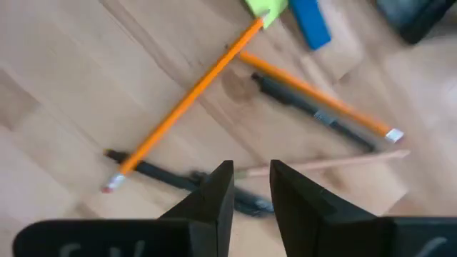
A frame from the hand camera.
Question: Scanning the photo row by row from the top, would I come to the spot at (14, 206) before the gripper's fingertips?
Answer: No.

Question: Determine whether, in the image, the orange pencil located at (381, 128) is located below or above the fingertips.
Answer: Above.

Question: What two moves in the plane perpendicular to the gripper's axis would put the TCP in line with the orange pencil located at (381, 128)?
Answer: Right: 13.3 centimetres; down: 2.2 centimetres.

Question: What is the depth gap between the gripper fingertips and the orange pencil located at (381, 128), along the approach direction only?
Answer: Approximately 11.4 centimetres.

